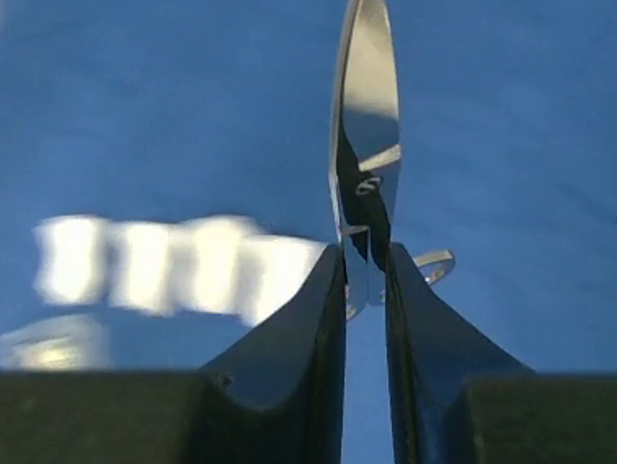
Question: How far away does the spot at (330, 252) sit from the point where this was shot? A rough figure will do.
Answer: 5 inches.

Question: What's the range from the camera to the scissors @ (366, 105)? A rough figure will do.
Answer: 5 inches.

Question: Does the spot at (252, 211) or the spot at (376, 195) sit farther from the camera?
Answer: The spot at (252, 211).

